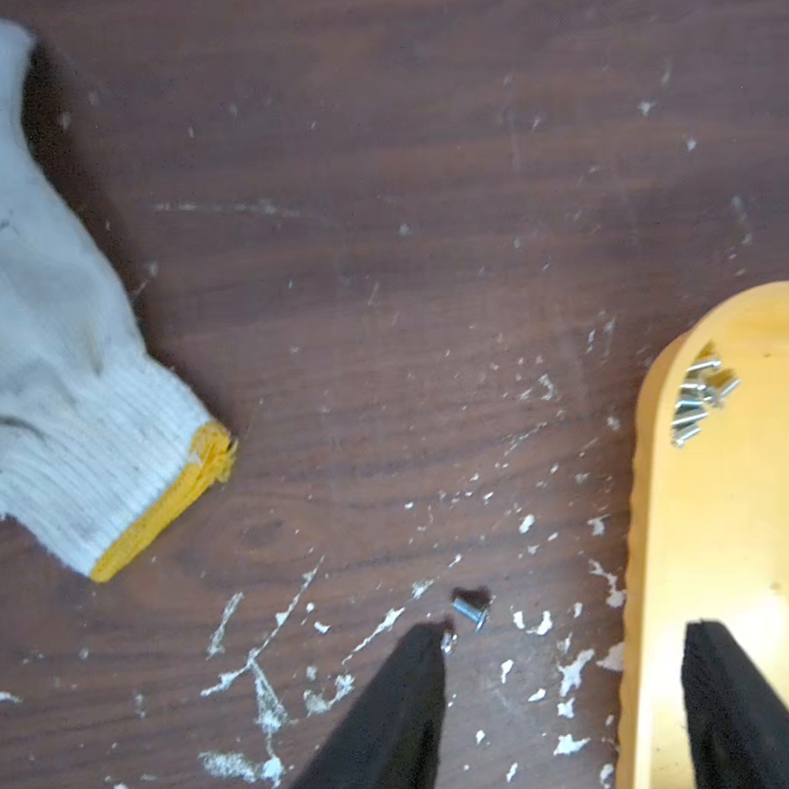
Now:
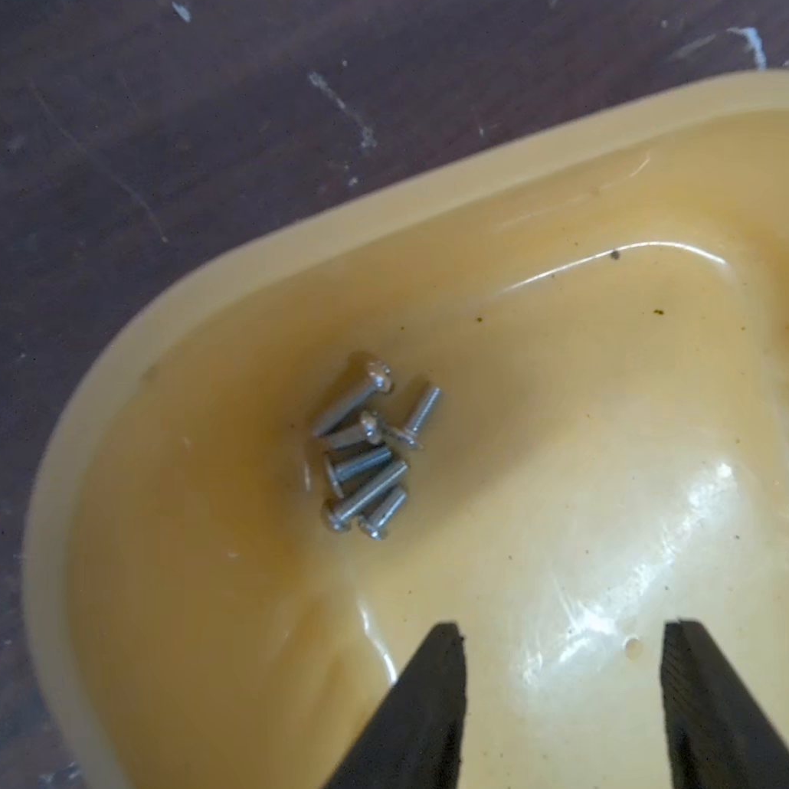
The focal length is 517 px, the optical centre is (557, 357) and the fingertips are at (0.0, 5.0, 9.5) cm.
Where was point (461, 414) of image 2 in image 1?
[742, 400]
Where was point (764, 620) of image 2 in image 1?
out of view
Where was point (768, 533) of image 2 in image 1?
out of view
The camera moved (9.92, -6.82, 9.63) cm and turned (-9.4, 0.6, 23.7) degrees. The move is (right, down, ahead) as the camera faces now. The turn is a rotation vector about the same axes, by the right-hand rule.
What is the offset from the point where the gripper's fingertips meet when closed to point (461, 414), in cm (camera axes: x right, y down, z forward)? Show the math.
Match in image 1: (742, 400)
Lens distortion: small
With the camera's turn undone = (742, 400) rotated by (9.4, -0.6, -23.7) degrees = (722, 240)
Parallax in x = 722 - 461 = 261 px
Pixels from centre = 722 - 557 = 165 px
Depth = (focal length * move right - pixels from centre * move ahead) / parallax = (517 * 9.92 - 165 * 9.63) / 261 = (5128.64 - 1588.95) / 261 = 3539.69 / 261 = 13.6 cm
Right of the camera = (x - centre x) * depth / focal length = (461 - 557) * 13.6 / 517 = -2.5 cm
Down from the camera = (y - centre y) * depth / focal length = (414 - 357) * 13.6 / 517 = 1.5 cm
From the fingertips = (right, down, depth) - fingertips = (-2.5, 1.5, 13.6) - (0.0, 5.0, 9.5) = (-2.5, -3.5, 4.1) cm
Between the fingers? no
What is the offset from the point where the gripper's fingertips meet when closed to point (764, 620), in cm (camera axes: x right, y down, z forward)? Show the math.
Match in image 1: out of view, so can't triangulate
Depth by eye ≈ 16.1 cm
Right of the camera ≈ 6.4 cm
Down from the camera ≈ 7.7 cm
From the fingertips = (right, down, depth) - fingertips = (6.4, 7.7, 16.1) - (0.0, 5.0, 9.5) = (6.4, 2.7, 6.6) cm
Between the fingers? no
